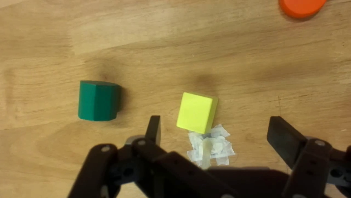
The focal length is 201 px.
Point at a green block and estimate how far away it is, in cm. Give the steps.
Location: (98, 100)
Edges: (79, 99), (119, 102)
Span in pixels = sqrt((119 - 79)^2 + (102 - 99)^2) = 40 px
Physical span ≈ 4.0 cm
Depth = focal length * physical span / span in pixels = 201 * 4.0 / 40 = 20.1 cm
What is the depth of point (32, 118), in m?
0.26
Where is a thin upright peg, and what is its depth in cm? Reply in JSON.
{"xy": [206, 154], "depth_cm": 21.1}
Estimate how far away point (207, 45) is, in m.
0.21
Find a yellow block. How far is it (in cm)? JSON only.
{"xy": [194, 112], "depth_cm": 18.5}
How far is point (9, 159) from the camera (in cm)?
27.6
